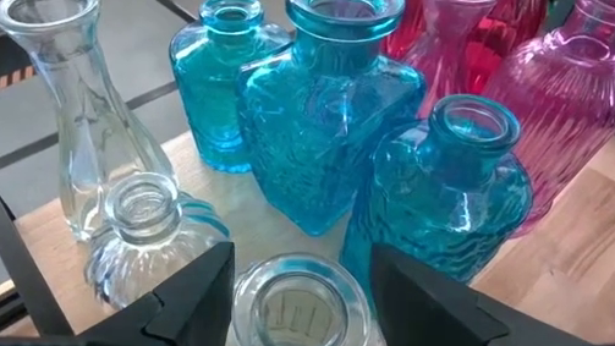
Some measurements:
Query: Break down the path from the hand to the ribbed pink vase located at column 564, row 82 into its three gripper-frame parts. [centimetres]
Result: right 11.9, up 4.2, forward 8.3
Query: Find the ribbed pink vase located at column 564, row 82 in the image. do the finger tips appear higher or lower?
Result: lower
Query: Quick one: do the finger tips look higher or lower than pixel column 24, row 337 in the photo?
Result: higher
